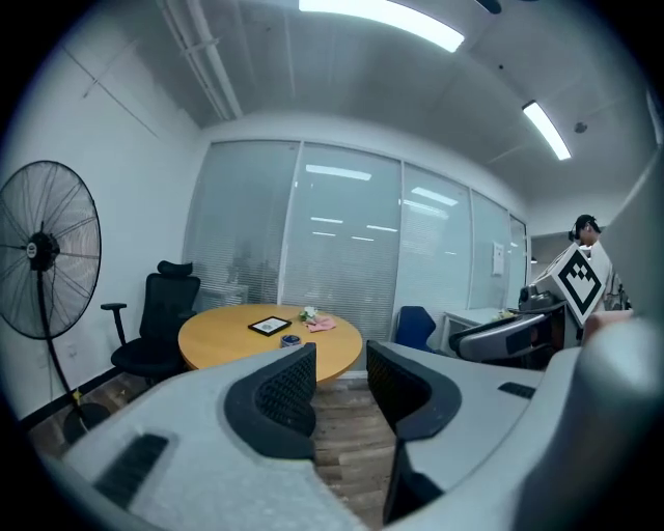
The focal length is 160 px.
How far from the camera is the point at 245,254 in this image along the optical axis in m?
1.30

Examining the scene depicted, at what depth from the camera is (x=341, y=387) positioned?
1263mm

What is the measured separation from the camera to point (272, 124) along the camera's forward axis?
1.30 meters

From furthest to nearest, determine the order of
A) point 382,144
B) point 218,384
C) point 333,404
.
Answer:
point 382,144 > point 333,404 > point 218,384

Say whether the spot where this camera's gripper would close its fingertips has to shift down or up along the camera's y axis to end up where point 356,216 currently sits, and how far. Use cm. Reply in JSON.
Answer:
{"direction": "up", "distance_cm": 51.3}

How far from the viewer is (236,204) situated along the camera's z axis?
4.208 feet

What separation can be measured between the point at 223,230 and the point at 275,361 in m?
1.61

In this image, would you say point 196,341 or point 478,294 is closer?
point 196,341

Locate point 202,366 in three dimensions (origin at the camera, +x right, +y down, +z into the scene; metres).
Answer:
(-0.429, 0.325, 0.362)

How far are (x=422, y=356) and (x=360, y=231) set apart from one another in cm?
139.8

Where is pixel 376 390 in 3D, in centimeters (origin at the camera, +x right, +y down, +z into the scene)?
(2.3, 7.3, 7.6)

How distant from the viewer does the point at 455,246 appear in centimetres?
153.8

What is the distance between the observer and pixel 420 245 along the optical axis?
58.24 inches

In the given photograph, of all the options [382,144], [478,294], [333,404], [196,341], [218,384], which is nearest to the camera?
[218,384]

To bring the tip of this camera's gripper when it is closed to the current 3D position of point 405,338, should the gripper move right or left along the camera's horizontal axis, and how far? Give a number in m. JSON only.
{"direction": "right", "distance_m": 0.632}

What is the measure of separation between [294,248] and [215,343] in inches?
37.97

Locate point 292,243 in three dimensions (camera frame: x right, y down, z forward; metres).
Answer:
(-0.386, -0.200, 1.343)

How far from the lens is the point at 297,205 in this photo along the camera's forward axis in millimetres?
1346

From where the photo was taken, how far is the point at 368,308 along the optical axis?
4.641 ft

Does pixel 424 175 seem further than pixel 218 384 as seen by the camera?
Yes

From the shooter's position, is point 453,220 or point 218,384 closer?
point 218,384

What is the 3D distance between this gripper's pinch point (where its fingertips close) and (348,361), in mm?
590

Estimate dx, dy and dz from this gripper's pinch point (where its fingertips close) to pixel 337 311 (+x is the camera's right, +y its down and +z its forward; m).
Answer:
(0.008, 0.361, 1.272)

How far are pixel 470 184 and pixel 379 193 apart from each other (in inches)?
57.95

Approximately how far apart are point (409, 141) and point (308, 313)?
7.072ft

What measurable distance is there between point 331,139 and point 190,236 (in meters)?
1.75

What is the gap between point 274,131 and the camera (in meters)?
1.31
